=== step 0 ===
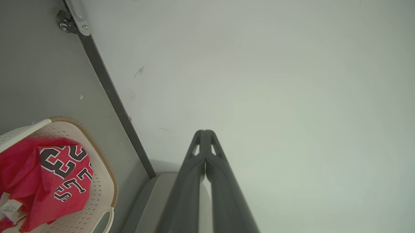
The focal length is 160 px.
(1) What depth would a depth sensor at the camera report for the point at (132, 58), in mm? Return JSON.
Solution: {"value_mm": 538}
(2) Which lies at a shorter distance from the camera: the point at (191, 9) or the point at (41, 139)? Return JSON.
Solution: {"value": "point at (41, 139)"}
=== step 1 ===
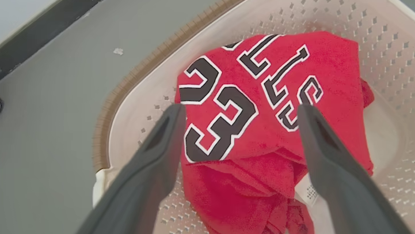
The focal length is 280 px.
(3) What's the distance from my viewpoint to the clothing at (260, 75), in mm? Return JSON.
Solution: {"value_mm": 244}
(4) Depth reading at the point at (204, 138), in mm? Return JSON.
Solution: {"value_mm": 248}
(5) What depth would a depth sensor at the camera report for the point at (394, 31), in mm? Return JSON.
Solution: {"value_mm": 229}
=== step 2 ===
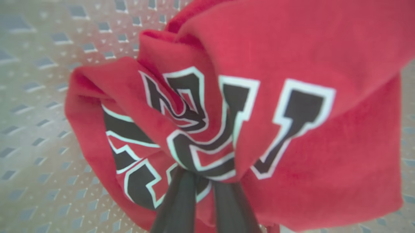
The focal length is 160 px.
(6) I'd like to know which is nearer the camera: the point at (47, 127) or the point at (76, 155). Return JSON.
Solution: {"value": "point at (47, 127)"}
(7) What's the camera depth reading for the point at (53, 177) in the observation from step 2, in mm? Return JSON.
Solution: {"value_mm": 126}
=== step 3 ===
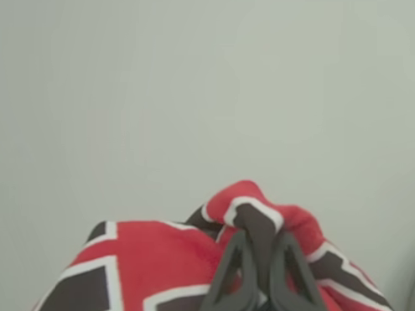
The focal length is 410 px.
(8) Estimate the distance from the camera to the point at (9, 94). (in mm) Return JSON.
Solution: {"value_mm": 472}
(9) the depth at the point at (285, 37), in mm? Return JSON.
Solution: {"value_mm": 520}
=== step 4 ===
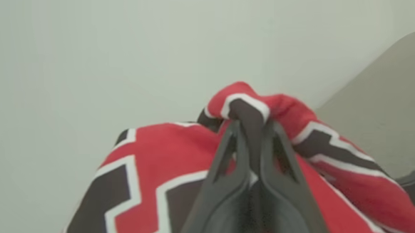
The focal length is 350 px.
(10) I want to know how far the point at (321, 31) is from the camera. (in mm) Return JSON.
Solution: {"value_mm": 898}
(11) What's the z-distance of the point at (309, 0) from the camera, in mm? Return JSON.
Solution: {"value_mm": 868}
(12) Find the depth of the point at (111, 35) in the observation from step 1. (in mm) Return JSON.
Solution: {"value_mm": 478}
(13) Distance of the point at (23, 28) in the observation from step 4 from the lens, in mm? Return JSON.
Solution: {"value_mm": 520}
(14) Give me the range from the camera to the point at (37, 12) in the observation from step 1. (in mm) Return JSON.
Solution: {"value_mm": 460}
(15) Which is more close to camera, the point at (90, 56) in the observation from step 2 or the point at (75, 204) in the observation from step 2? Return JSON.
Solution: {"value": "point at (90, 56) in the observation from step 2"}
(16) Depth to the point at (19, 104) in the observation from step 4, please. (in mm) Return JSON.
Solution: {"value_mm": 521}
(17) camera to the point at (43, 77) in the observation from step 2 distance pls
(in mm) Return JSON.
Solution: {"value_mm": 84}
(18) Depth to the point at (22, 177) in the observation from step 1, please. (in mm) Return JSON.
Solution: {"value_mm": 456}
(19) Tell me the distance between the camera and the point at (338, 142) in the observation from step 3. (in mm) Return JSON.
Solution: {"value_mm": 573}
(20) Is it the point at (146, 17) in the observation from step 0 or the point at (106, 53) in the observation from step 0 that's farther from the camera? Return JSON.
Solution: {"value": "point at (106, 53) in the observation from step 0"}
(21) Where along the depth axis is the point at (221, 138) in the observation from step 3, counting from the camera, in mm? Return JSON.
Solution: {"value_mm": 534}
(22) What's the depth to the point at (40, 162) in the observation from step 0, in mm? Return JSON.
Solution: {"value_mm": 305}
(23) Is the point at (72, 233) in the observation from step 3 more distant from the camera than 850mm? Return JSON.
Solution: {"value": false}
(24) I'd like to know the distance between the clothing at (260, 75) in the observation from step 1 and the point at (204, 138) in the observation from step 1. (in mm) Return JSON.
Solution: {"value_mm": 71}
